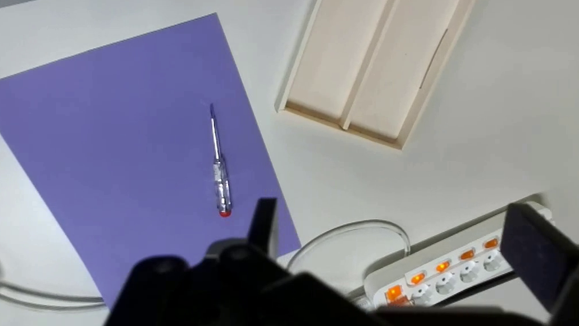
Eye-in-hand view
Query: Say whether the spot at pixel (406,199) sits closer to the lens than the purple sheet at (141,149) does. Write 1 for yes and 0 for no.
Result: 0
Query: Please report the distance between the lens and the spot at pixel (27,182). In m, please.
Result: 0.486
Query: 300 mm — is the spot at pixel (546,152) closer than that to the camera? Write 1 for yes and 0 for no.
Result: 0
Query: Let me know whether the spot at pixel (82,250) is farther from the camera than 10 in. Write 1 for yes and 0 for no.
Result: 1
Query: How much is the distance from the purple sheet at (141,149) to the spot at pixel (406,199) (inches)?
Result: 14.4
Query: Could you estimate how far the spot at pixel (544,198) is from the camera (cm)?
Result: 66.3
